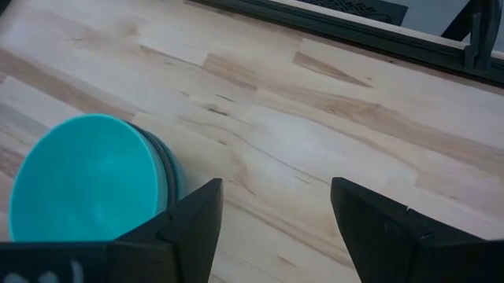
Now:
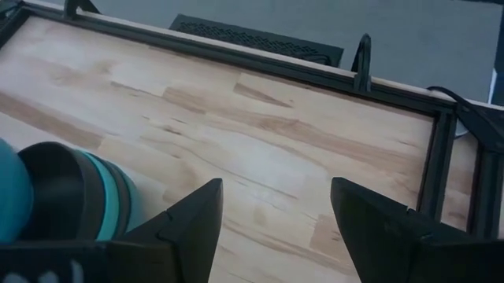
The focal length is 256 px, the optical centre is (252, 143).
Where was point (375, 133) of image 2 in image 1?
[486, 126]
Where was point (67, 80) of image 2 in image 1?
[88, 42]
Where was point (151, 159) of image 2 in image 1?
[193, 144]
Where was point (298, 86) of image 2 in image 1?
[379, 58]
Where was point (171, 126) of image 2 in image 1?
[215, 104]
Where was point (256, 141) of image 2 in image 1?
[323, 129]
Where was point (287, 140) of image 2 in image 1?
[365, 130]
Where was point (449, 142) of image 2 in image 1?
out of view
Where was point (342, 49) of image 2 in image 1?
[406, 8]
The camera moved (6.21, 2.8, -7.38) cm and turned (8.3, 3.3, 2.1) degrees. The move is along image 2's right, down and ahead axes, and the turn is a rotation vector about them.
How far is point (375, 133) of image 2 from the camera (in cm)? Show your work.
Match in image 1: (486, 126)
Lens distortion: small
Corrected for the turn = (486, 126) rotated by (-8.3, -3.3, -2.1) degrees = (460, 155)
Shift in x = 460 - 375 = 85 px
Pixels from centre = 460 - 252 = 208 px
Depth = (focal length * move right - pixels from centre * move ahead) / shift = (256 * 6.21 - 208 * (-7.38)) / 85 = (1589.76 - (-1535.04)) / 85 = 3124.8 / 85 = 36.8 cm
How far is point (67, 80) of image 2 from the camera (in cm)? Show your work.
Match in image 1: (88, 42)
Lens distortion: small
Corrected for the turn = (88, 42) rotated by (-8.3, -3.3, -2.1) degrees = (71, 86)
Shift in y = 86 - 80 = 6 px, too small to triangulate
Depth by eye ≈ 49.1 cm
